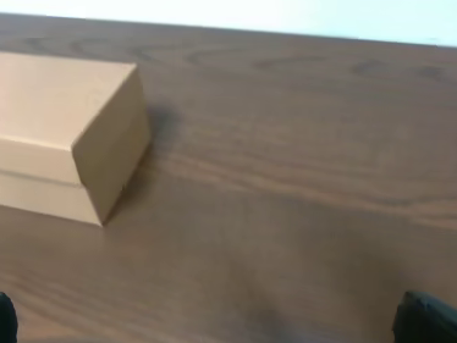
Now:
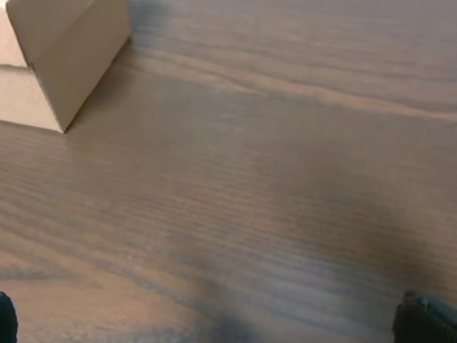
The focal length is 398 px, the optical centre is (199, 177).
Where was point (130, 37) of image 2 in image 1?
[150, 143]
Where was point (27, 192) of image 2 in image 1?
[76, 276]
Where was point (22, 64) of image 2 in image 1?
[78, 182]
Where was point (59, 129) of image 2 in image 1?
[99, 224]
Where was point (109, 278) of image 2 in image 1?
out of view
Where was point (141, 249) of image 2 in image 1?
[165, 322]
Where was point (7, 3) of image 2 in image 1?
[72, 146]
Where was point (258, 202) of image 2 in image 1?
[253, 283]
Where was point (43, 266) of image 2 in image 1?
[92, 336]
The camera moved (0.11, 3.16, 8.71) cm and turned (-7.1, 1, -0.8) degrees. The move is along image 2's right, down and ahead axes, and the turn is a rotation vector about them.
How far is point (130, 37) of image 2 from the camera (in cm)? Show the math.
Match in image 1: (150, 143)
Lens distortion: small
With the camera's turn undone = (150, 143) rotated by (7.1, -1, 0.8) degrees = (143, 92)
Shift in y = 92 - 37 = 55 px
Pixels from centre = 92 - 177 = -85 px
Depth = (focal length * move down - pixels from centre * move ahead) / shift = (398 * 3.16 - (-85) * 8.71) / 55 = (1257.68 - (-740.35)) / 55 = 1998.03 / 55 = 36.3 cm
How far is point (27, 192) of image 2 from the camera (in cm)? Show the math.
Match in image 1: (76, 276)
Lens distortion: small
With the camera's turn undone = (76, 276) rotated by (7.1, -1, 0.8) degrees = (70, 224)
Shift in x = 70 - 27 = 43 px
Pixels from centre = 70 - 199 = -129 px
Depth = (focal length * move right - pixels from centre * move ahead) / shift = (398 * 0.11 - (-129) * 8.71) / 43 = (43.78 - (-1123.59)) / 43 = 1167.37 / 43 = 27.1 cm
